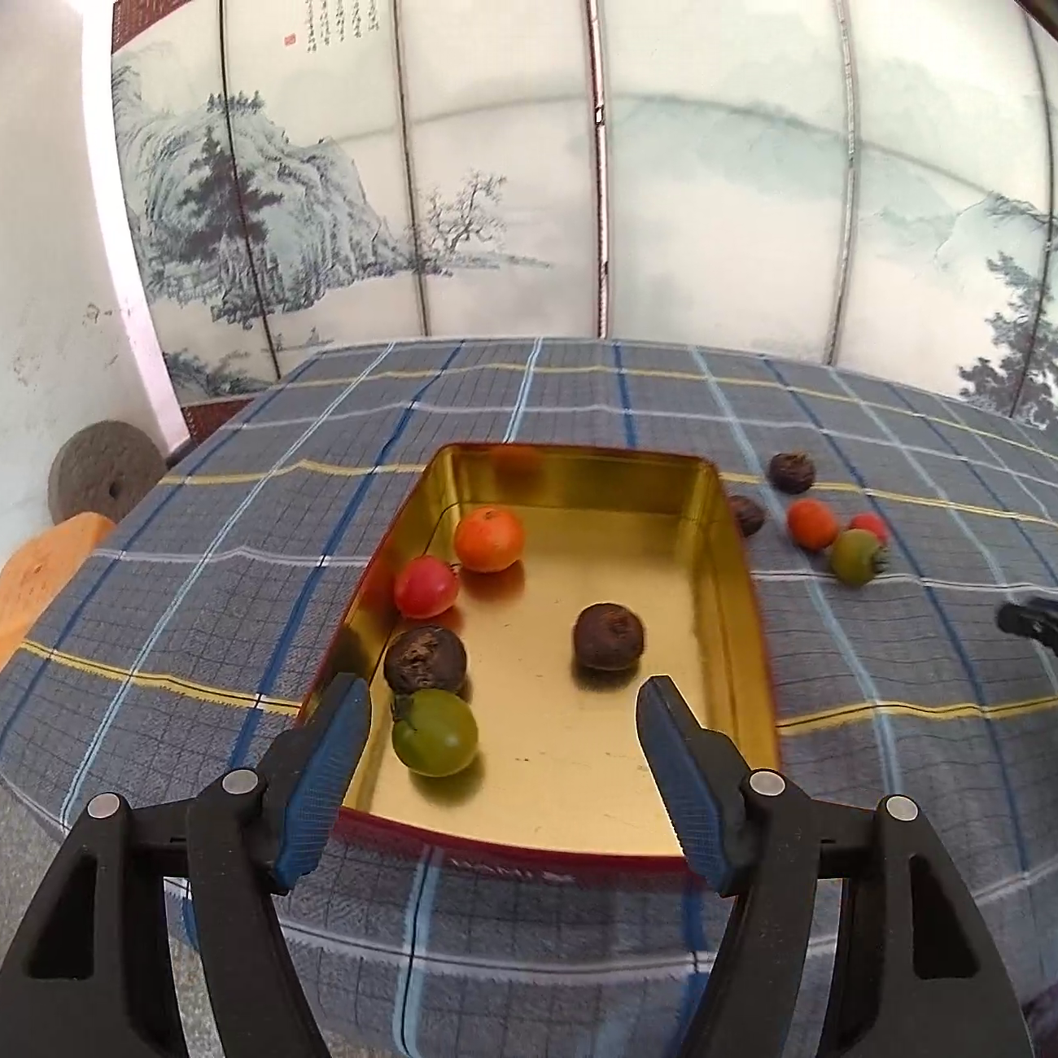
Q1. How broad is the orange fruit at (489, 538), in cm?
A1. ~4.0 cm.

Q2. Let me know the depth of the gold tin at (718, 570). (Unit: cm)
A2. ~26.3 cm.

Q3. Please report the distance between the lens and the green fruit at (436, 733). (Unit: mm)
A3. ~183 mm.

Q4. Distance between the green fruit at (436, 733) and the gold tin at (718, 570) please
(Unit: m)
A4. ~0.177 m.

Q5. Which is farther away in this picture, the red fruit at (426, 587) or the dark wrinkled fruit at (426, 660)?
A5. The red fruit.

